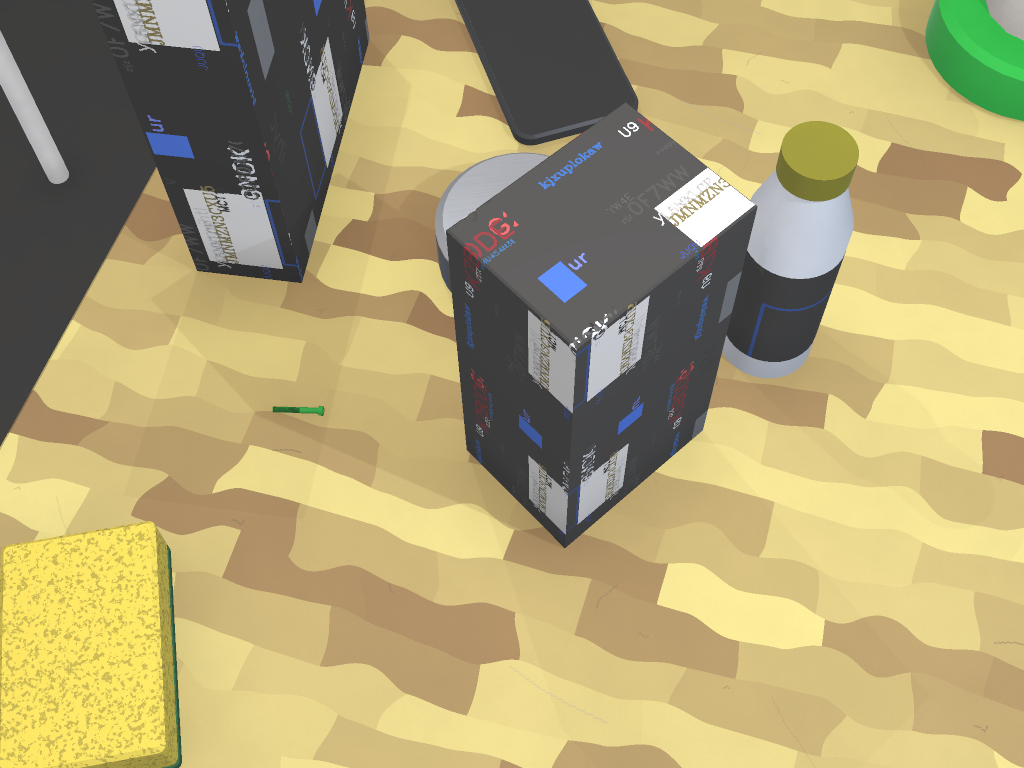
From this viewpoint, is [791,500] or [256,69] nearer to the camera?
[256,69]

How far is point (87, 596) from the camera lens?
52.5cm

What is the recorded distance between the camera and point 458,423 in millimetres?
598

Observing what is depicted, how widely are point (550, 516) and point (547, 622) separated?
0.148 feet

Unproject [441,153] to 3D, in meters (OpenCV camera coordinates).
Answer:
(-0.037, -0.122, 0.679)

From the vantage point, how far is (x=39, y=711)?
0.502 meters

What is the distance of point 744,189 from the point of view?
66.5cm

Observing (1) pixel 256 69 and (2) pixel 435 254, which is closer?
(1) pixel 256 69

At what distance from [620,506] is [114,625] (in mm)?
221

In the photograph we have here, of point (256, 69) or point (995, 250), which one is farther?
point (995, 250)

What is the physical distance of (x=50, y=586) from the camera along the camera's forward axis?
52.8cm

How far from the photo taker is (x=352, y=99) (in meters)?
0.697

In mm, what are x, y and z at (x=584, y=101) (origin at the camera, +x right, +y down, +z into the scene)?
(39, -151, 685)

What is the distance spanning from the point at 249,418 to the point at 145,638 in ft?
0.404

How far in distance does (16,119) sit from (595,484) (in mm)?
1506

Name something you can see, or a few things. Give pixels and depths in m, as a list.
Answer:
- bottle (793, 251): 0.523 m
- sponge (89, 652): 0.513 m

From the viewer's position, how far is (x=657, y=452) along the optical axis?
0.566 meters

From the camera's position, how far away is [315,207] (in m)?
0.646
